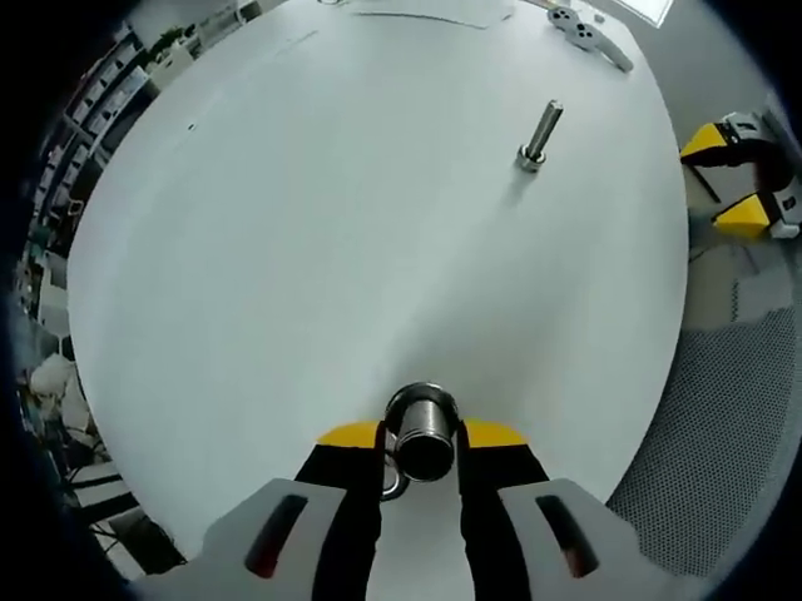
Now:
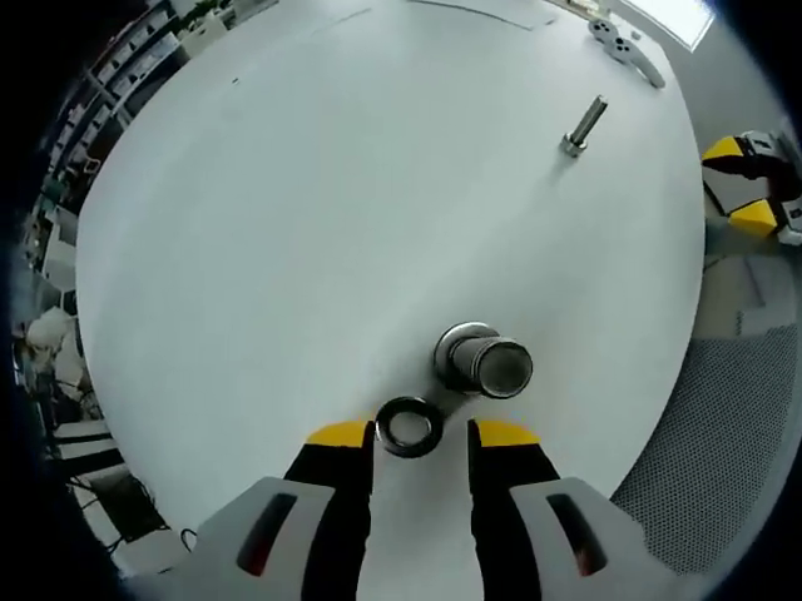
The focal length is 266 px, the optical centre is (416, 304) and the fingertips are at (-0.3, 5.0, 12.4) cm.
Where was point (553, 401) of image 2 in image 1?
[544, 403]
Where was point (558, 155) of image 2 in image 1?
[514, 173]
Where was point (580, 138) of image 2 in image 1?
[537, 151]
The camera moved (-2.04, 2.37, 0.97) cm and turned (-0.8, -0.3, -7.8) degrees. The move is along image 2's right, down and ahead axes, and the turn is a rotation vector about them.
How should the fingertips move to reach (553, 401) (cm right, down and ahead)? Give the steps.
Match in image 1: (544, 403)
Lens distortion: too large to triangulate
Depth ~ 13.4 cm
Right of the camera ~ 8.0 cm
Down from the camera ~ 5.7 cm
From the fingertips = (right, down, depth) - fingertips = (8.0, 5.7, 13.4) - (-0.3, 5.0, 12.4) = (8.3, 0.7, 1.0) cm
Between the fingers? no
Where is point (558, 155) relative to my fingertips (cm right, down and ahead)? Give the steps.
Match in image 1: (514, 173)
Lens distortion: too large to triangulate
Depth ~ 15.9 cm
Right of the camera ~ 10.9 cm
Down from the camera ~ -11.4 cm
From the fingertips = (right, down, depth) - fingertips = (10.9, -11.4, 15.9) - (-0.3, 5.0, 12.4) = (11.2, -16.4, 3.5) cm
Between the fingers? no
